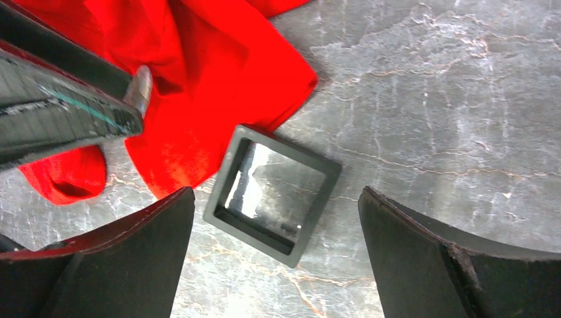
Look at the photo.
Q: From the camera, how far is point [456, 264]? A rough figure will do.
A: about 68 millimetres
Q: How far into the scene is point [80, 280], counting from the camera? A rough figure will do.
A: about 63 millimetres
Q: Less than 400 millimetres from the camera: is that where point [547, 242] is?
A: yes
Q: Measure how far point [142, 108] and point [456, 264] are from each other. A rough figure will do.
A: about 150 millimetres
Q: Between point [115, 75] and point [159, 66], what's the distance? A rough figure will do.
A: about 27 millimetres
